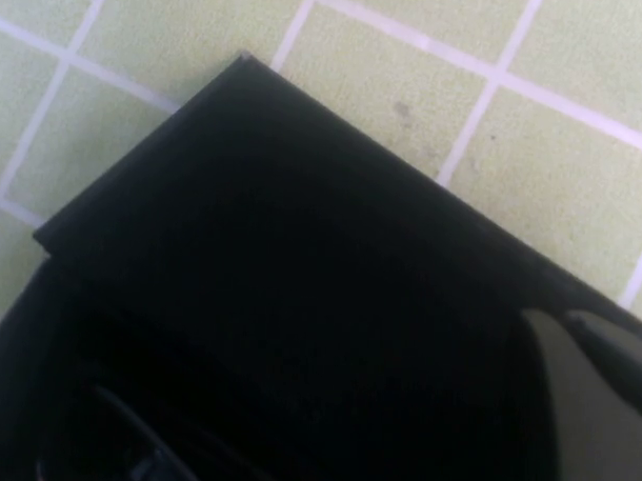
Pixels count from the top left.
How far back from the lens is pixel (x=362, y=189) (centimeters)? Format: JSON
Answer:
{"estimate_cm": 14.2}
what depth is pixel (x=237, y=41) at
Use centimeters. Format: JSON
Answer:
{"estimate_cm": 15.4}
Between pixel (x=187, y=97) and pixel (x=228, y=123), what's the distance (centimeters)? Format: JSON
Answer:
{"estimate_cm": 1.6}
